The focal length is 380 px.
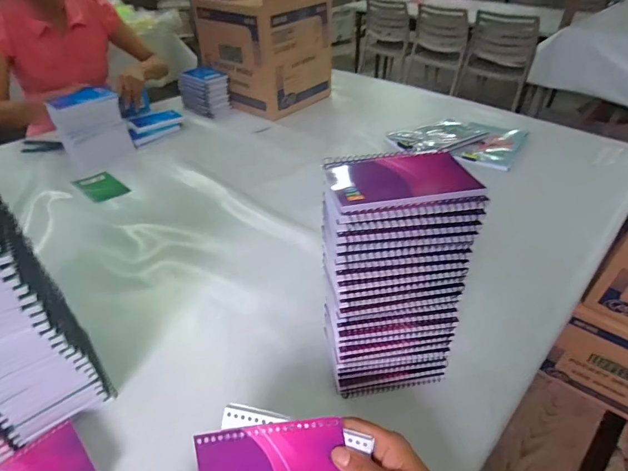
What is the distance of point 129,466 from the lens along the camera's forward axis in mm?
400

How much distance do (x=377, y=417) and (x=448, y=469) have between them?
0.329ft

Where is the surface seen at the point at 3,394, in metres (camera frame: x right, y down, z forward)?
(-0.293, 0.149, 0.360)

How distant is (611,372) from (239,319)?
3.310ft

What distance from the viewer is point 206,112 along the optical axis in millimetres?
1131

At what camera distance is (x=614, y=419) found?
3.446ft

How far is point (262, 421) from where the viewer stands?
13.14 inches

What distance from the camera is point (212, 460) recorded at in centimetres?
33.3

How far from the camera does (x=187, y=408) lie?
18.20 inches

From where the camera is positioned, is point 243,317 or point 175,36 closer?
point 243,317

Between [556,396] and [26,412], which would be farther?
[556,396]

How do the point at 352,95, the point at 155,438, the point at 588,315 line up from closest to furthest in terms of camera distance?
the point at 155,438, the point at 588,315, the point at 352,95

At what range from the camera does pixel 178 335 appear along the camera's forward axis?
1.772 feet

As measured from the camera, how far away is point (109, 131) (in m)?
0.919

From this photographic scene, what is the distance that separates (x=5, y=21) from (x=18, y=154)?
40.4 cm

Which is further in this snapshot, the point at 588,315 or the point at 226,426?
the point at 588,315

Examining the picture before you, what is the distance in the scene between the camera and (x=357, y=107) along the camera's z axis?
148.9cm

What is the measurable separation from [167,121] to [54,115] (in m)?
0.283

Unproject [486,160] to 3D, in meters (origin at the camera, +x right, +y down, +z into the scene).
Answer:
(0.392, -0.170, 0.872)

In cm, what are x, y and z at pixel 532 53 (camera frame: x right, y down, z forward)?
(136.8, -114.5, 240.2)

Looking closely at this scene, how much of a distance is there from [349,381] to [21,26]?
1.315 meters

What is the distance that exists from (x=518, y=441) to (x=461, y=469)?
0.923 m

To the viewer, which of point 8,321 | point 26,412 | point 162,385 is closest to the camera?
point 8,321
